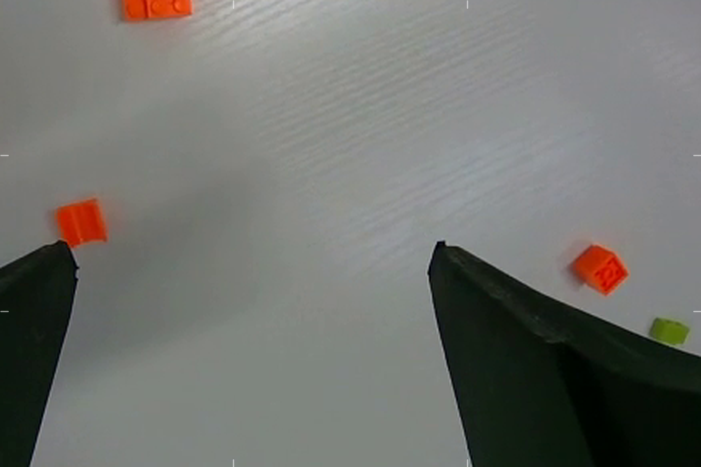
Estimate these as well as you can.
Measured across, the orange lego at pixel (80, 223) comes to 0.02 meters.
